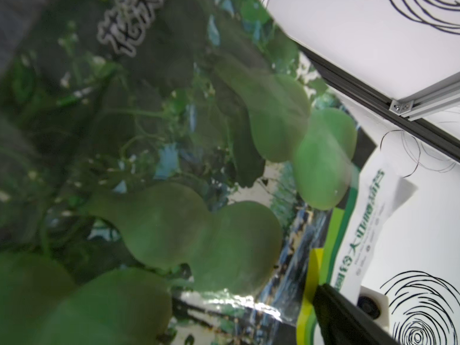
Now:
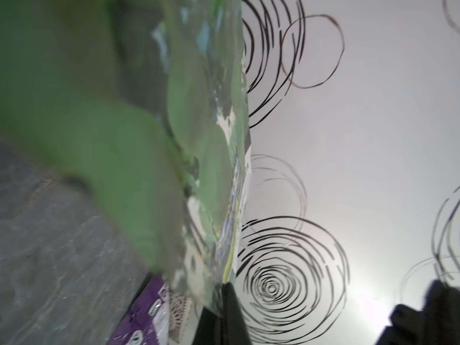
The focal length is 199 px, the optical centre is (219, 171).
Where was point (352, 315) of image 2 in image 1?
out of view
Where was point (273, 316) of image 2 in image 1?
out of view
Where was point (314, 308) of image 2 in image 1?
out of view
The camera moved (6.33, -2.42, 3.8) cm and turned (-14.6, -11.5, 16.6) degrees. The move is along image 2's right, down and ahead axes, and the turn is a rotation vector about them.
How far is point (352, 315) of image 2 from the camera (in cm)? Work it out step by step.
Same point in image 1: out of view, so can't triangulate
Estimated depth ≈ 45.9 cm
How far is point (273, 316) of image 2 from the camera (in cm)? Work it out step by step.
Same point in image 1: out of view, so can't triangulate
Estimated depth ≈ 48.0 cm
